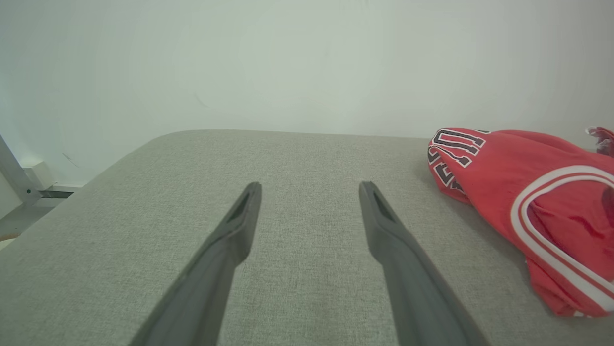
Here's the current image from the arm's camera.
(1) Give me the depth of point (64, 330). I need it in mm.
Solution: 165
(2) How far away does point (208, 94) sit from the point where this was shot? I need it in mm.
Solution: 615
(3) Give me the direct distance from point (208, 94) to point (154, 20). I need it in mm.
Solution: 191
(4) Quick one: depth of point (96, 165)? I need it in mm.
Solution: 722
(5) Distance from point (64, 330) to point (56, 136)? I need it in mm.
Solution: 792
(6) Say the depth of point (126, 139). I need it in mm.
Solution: 679
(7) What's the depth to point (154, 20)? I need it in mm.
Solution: 542
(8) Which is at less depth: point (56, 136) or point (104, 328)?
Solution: point (104, 328)
